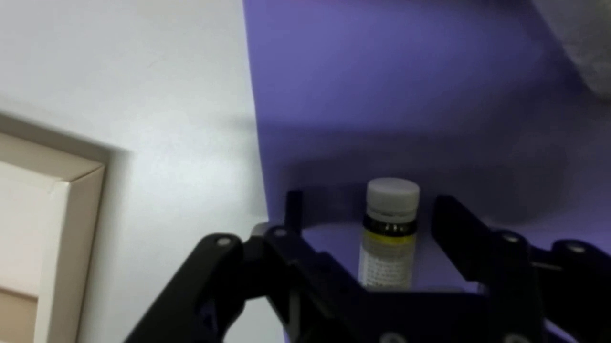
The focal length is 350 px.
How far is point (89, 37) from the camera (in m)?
0.15
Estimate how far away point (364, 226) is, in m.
0.15
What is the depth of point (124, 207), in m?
0.17
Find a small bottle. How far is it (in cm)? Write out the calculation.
Pixel: (393, 193)
Edge pixels: (362, 232), (415, 237)
Apparent size = √((415 − 362)² + (237 − 232)²) = 53 px
Physical size ≈ 2.2 cm
Distance from the camera = focal length × physical size / apparent size = 350 × 2.2 / 53 = 14.5 cm
